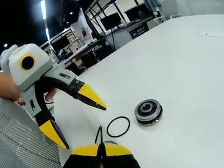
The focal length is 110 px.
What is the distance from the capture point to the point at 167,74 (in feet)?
0.795

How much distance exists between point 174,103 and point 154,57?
0.717 feet

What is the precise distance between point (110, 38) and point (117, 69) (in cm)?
221.8

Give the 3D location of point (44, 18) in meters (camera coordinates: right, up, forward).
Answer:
(-2.110, 2.208, 2.815)

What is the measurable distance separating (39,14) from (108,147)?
432.3 cm

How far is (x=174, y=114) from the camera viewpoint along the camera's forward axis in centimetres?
15.0

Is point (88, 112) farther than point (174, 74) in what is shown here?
Yes

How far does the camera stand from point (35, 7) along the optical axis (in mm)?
2278

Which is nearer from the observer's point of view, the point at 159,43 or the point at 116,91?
the point at 116,91

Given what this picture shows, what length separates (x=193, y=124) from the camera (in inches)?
4.74

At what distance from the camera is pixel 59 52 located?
3.425 metres

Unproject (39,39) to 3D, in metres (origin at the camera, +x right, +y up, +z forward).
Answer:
(-3.317, 2.171, 4.224)

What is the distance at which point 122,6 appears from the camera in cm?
349.9

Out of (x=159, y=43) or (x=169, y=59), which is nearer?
(x=169, y=59)

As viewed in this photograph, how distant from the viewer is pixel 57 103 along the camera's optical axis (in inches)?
17.06

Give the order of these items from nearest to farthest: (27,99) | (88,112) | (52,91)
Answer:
(27,99)
(52,91)
(88,112)

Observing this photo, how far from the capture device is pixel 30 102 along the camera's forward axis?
15.1cm

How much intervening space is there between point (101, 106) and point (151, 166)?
108 millimetres

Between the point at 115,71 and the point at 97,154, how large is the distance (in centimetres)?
34.6

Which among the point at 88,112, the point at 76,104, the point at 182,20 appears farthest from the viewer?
the point at 182,20

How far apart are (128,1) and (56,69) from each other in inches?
163.20

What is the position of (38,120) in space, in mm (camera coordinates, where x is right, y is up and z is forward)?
(-106, -53, 135)

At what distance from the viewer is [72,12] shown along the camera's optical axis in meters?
4.082
